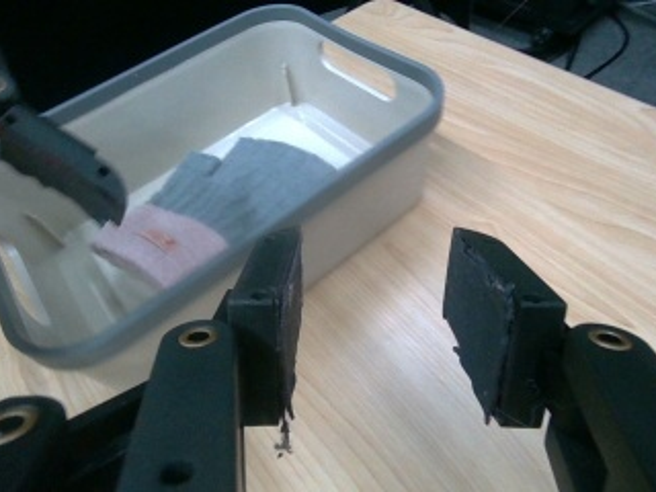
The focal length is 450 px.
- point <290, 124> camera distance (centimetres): 39.2
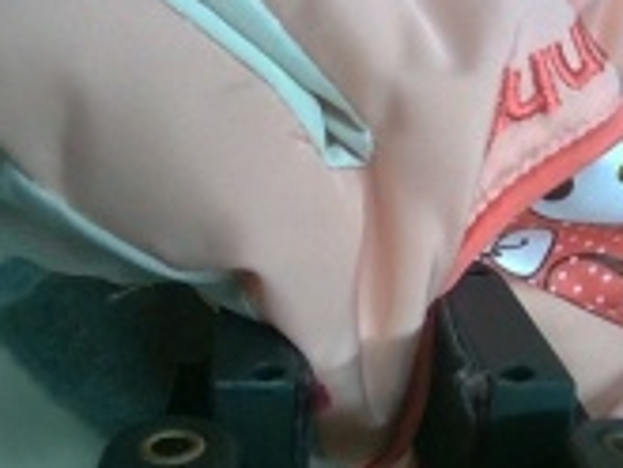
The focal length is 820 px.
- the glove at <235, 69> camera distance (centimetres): 7.6
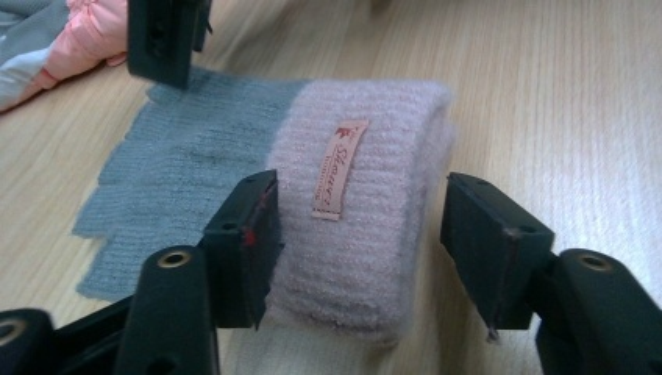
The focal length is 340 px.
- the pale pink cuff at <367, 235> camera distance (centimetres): 10.0
